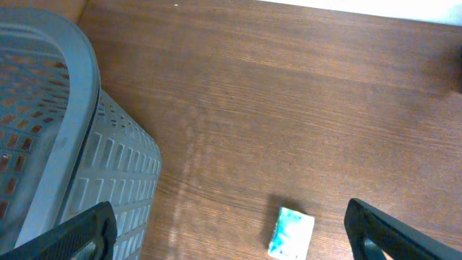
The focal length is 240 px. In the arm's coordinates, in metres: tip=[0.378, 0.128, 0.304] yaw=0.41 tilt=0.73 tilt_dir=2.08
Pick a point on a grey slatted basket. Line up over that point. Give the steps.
Grey slatted basket: at (81, 154)
Going straight down, the gripper lands at: (246, 200)
Offset right in the image ≈ -0.103 m
Offset up in the image ≈ 0.032 m
Image right, in the arm's axes = (cos(yaw), sin(yaw)) = (cos(0.41), sin(0.41)) = (0.917, 0.399)
Image up, in the arm's axes = (-sin(yaw), cos(yaw)) = (-0.399, 0.917)
Move = offset right × image right + offset up × image up = -0.103 × (0.917, 0.399) + 0.032 × (-0.399, 0.917) = (-0.107, -0.012) m
Goal = tip + move = (0.378, 0.128) + (-0.107, -0.012) = (0.271, 0.116) m
Distance to move = √((-0.107)² + (-0.012)²) = 0.108 m
Lined up to begin with (within 0.02 m)? 0.108 ≥ 0.02, so no
